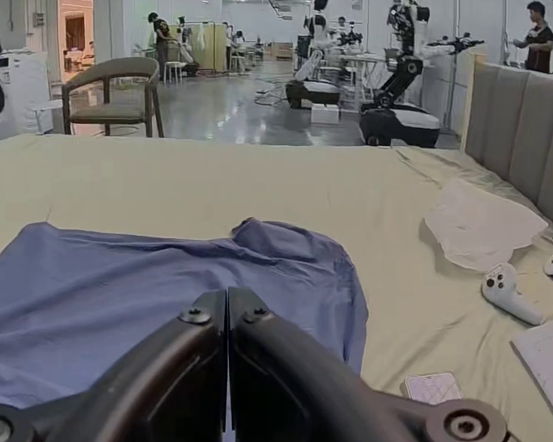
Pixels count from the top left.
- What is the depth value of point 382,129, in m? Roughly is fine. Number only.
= 2.63
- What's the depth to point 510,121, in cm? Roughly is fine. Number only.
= 87
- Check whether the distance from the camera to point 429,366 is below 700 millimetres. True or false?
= true
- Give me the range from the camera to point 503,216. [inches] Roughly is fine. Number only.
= 25
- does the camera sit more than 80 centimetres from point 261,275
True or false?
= false
